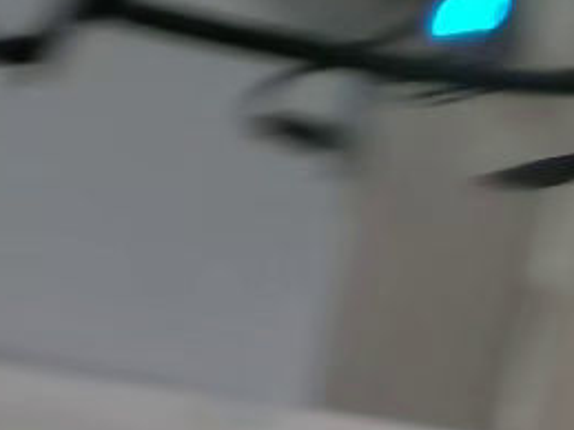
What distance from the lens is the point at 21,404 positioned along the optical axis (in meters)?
0.720

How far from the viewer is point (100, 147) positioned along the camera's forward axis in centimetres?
71.9

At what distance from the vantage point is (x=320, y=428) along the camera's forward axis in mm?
761

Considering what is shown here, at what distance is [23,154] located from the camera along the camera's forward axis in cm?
72.1

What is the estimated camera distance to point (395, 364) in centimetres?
158.1

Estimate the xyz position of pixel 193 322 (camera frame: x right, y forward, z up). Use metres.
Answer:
(-0.052, 0.752, -0.060)

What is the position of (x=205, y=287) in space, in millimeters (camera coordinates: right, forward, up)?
(-45, 741, -40)

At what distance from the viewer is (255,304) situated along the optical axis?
0.745 metres

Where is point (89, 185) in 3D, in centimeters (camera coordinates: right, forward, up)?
(-10.6, 72.5, 1.6)

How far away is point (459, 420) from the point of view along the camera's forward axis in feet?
5.262

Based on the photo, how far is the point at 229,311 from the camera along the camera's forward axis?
2.448ft

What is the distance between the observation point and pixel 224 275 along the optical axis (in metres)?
0.739
